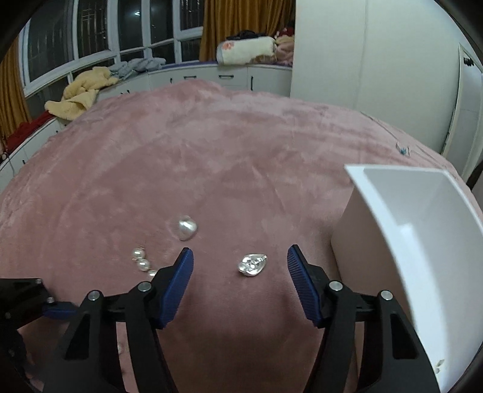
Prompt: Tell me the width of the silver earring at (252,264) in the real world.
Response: about 2.0 centimetres

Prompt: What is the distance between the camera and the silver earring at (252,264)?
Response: about 15.6 centimetres

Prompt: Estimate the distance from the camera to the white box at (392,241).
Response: about 7.6 centimetres

